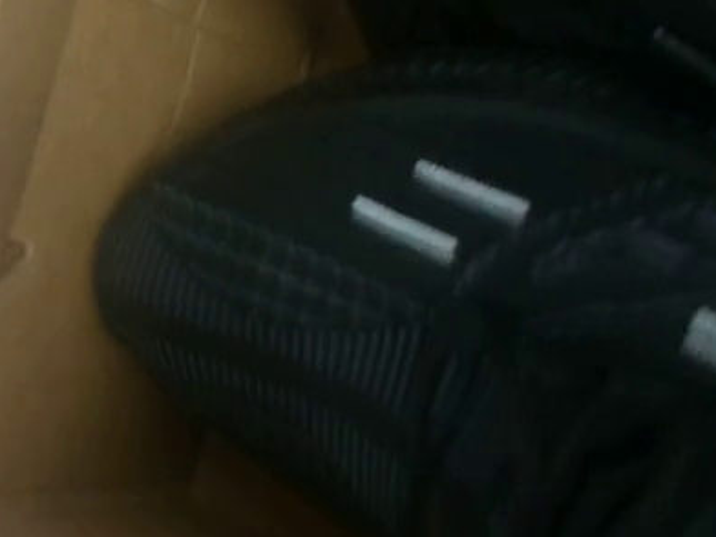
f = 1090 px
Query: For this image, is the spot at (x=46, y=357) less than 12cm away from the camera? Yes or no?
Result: No
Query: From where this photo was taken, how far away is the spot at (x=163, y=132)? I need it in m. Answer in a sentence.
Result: From where the picture was taken, the spot at (x=163, y=132) is about 0.253m away.
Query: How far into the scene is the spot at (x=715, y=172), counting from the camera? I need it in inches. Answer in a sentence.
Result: The distance between the lens and the spot at (x=715, y=172) is 7.4in.
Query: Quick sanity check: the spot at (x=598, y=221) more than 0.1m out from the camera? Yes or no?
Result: Yes
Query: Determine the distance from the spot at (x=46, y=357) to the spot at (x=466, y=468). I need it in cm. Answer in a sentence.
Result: The estimated distance from the spot at (x=466, y=468) to the spot at (x=46, y=357) is 10.4cm.
